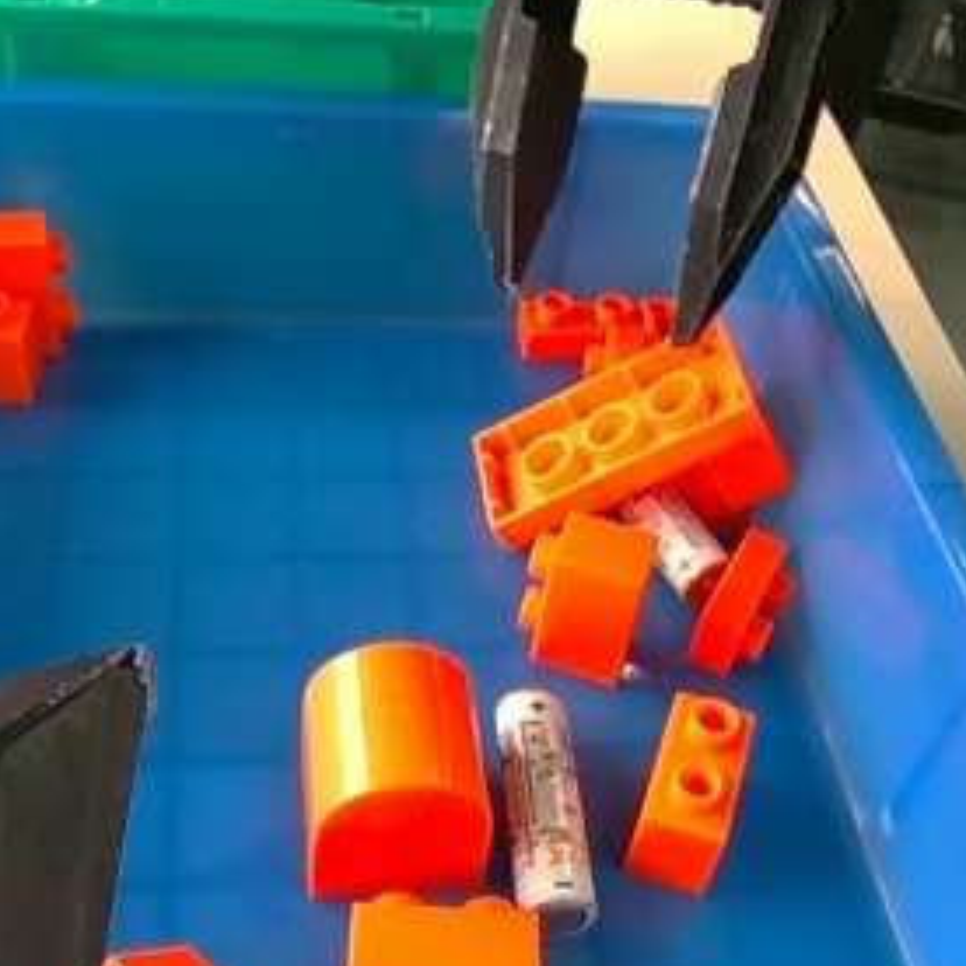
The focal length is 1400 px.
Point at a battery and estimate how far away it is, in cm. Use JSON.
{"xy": [551, 869], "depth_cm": 22.9}
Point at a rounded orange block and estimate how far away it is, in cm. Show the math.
Location: (390, 726)
Edge pixels: (303, 774), (481, 760)
Size in the image = √((481 − 303)² + (774 − 760)²) = 179 px
Actual size ≈ 2.9 cm
Distance from the camera = focal length × actual size / size in the image = 1400 × 2.9 / 179 = 22.7 cm
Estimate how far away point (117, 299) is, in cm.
32.9
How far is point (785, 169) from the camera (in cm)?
25.0
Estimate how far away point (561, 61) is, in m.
0.268
